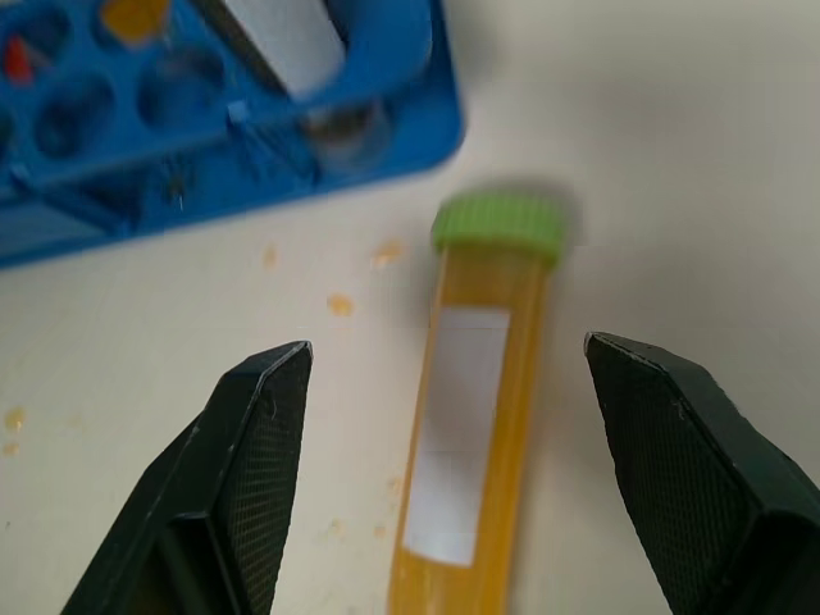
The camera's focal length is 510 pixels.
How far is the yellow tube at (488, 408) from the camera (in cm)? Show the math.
Real size ≈ 2.7 cm
Opposite edges: (419, 400), (528, 414)
Size in the image = √((528 − 419)² + (414 − 400)²) = 110 px
Distance = focal length × real size ÷ size in the image = 510 × 2.7 ÷ 110 = 12.5 cm
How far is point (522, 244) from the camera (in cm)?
12.4
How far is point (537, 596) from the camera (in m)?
0.12
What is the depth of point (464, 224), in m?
0.13
